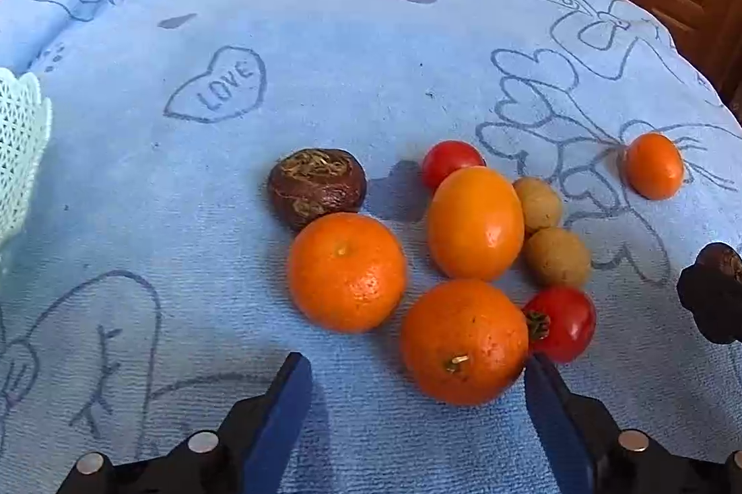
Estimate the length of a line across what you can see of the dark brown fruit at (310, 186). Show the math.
Physical size ≈ 3.9 cm
Endpoints: (269, 200), (363, 170)
Apparent size = √((363 − 269)² + (200 − 170)²) = 99 px
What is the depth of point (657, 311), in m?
0.166
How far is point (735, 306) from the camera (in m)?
0.111
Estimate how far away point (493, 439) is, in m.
0.123
